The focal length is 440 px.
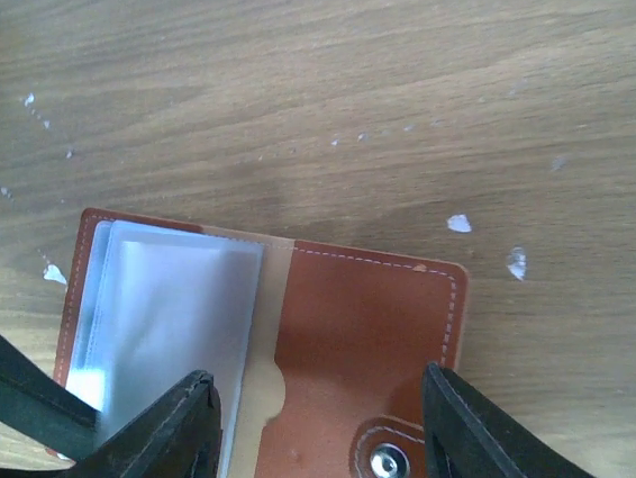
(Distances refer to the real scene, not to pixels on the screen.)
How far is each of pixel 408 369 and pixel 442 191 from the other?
5.9 centimetres

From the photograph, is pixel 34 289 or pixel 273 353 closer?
pixel 273 353

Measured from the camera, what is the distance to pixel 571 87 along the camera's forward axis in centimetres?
13.5

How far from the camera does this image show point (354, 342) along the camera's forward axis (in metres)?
0.129

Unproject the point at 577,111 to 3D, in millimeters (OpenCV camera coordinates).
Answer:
(80, -39, 134)

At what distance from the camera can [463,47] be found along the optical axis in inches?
5.80

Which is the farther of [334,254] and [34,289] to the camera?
[34,289]

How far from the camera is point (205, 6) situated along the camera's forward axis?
0.598ft

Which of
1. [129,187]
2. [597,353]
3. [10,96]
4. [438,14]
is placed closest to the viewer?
[597,353]

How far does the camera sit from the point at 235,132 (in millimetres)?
171

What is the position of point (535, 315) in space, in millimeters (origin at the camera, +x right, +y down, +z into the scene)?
(66, 23, 132)

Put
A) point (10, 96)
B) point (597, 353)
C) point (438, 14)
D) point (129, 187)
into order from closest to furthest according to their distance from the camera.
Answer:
point (597, 353) < point (438, 14) < point (129, 187) < point (10, 96)

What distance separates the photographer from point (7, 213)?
206mm

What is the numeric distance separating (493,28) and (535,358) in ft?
0.349

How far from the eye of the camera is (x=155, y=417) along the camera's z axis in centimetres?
7.1

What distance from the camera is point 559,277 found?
13.1cm

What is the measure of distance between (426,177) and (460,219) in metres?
0.018

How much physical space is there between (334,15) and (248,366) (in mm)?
130

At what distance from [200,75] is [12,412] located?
0.440ft

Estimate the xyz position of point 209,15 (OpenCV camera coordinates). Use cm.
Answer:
(-4.5, -9.2, 18.1)

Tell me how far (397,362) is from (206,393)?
0.056m

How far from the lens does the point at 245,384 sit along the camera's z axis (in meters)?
0.144
